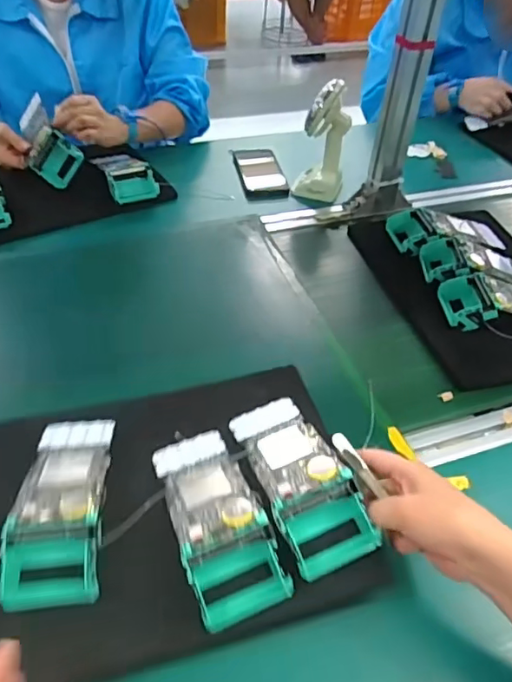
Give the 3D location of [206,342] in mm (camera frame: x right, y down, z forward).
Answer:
(-65, 2, 709)

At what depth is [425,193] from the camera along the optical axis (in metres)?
1.098

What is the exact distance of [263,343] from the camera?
2.234 ft

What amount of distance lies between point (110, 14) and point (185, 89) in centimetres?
18.7

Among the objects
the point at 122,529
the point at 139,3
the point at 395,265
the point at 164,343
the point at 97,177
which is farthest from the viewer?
the point at 139,3

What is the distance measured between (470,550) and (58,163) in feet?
2.737

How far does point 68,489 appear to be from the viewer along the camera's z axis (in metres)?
0.451

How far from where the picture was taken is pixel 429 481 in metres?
0.432

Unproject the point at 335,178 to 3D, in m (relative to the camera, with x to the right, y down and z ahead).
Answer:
(0.135, -0.278, 0.922)

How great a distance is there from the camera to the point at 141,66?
3.470ft

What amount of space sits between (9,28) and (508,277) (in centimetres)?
96.7

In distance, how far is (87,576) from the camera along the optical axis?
0.407m

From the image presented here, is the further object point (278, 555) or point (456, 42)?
point (456, 42)

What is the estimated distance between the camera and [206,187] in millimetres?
947

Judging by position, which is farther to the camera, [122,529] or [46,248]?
[46,248]

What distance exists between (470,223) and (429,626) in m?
0.608

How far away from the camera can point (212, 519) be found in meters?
0.425

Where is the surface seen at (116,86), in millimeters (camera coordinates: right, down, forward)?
(-274, -502, 1064)

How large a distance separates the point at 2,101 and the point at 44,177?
0.301 m

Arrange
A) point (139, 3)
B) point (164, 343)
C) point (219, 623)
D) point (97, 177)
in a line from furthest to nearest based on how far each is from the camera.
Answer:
point (139, 3), point (97, 177), point (164, 343), point (219, 623)

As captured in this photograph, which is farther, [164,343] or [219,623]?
[164,343]

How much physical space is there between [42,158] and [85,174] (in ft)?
0.227

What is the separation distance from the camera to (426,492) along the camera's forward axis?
419 millimetres
